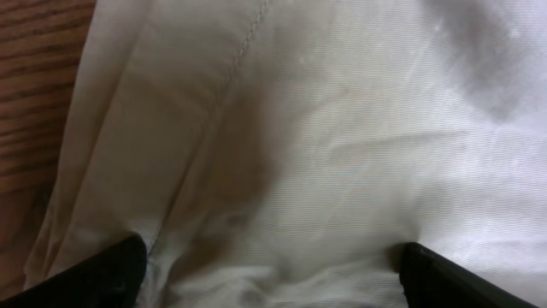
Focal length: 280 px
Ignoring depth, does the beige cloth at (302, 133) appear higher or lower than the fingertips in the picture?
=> Higher
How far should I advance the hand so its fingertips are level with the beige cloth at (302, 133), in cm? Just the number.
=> 1.0
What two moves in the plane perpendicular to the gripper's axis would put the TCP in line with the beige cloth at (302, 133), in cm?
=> right: 1.0, up: 4.0
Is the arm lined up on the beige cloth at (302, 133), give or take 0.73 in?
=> No
